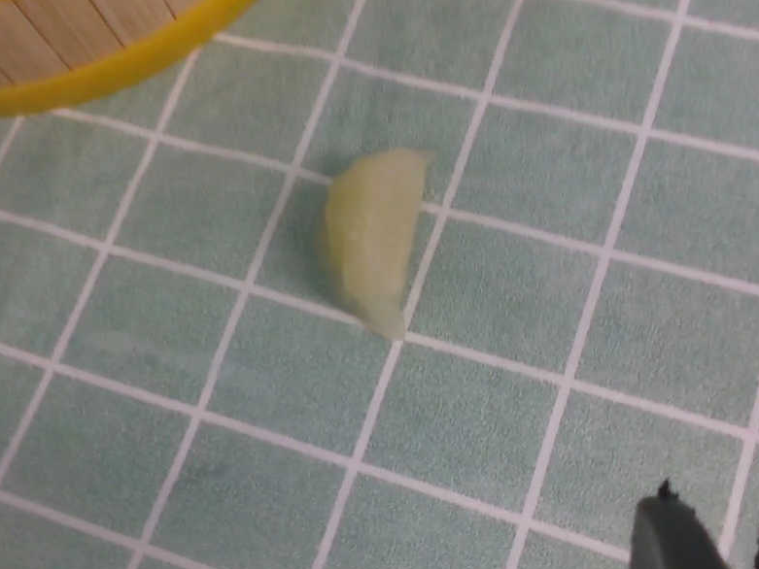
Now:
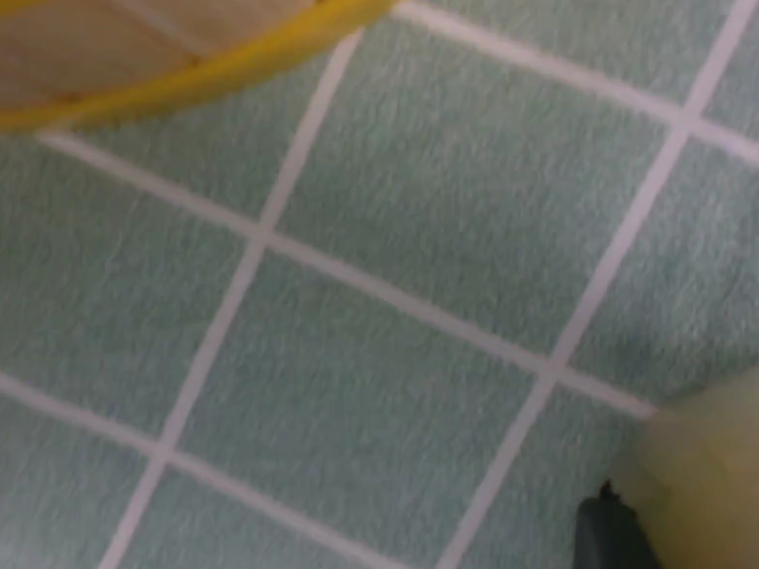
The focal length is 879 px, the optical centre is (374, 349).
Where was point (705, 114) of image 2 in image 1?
[346, 55]
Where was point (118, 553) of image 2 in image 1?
[81, 301]
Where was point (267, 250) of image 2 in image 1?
[159, 142]
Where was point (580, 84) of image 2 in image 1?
[294, 54]
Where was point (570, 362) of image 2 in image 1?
[302, 165]
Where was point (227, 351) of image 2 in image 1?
[139, 190]
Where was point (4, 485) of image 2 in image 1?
[22, 277]
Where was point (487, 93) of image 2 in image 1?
[255, 63]
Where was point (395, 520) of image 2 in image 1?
[224, 256]
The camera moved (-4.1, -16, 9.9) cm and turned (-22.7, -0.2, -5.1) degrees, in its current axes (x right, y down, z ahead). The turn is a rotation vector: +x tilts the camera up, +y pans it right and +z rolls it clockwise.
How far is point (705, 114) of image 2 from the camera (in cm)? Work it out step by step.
Same point in image 1: (346, 55)
Lens distortion: small
Without the rotation = (346, 55) rotated by (22.7, 0.2, 5.1) degrees = (394, -422)
Parallax in y = -422 - 114 = -536 px
Pixels from centre = -422 - 349 = -771 px
Depth = (focal length * move down - pixels from centre * move ahead) / parallax = (879 * (-16) - (-771) * 9.9) / (-536) = (-14064 - (-7632.9)) / (-536) = -6431.1 / (-536) = 12.0 cm
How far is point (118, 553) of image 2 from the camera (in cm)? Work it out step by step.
Same point in image 1: (81, 301)
Lens distortion: small
Without the rotation = (81, 301) rotated by (22.7, 0.2, 5.1) degrees = (74, -106)
Parallax in y = -106 - 553 = -659 px
Pixels from centre = -106 - 349 = -455 px
Depth = (focal length * move down - pixels from centre * move ahead) / parallax = (879 * (-16) - (-455) * 9.9) / (-659) = (-14064 - (-4504.5)) / (-659) = -9559.5 / (-659) = 14.5 cm
